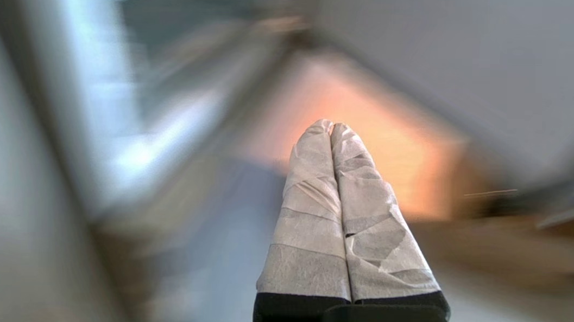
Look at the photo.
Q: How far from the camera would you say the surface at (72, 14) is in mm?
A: 234mm
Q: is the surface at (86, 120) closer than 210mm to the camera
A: No
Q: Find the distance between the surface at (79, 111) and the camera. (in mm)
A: 272mm
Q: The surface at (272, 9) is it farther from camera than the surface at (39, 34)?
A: Yes
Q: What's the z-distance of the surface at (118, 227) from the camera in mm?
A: 382mm
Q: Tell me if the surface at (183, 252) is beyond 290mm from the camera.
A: Yes
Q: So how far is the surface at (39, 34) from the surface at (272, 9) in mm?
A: 528mm
